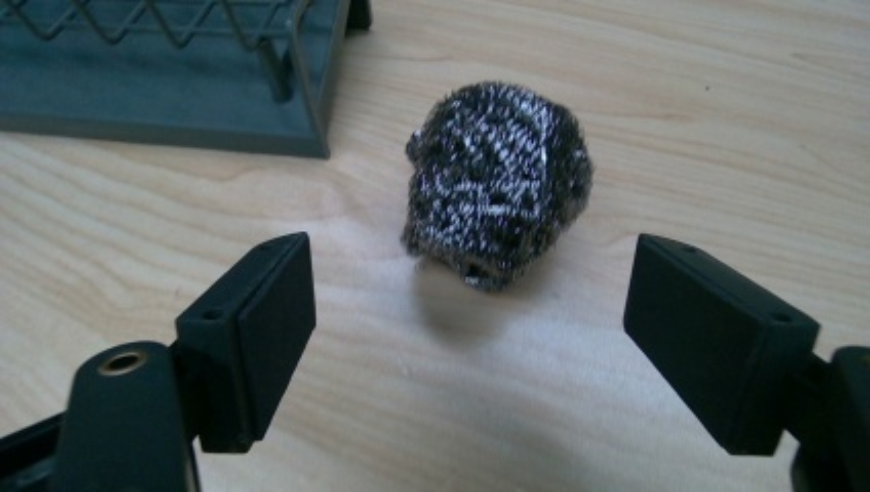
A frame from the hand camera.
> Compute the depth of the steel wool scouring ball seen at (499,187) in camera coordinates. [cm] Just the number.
12.3
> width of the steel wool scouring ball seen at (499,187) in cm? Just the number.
5.6
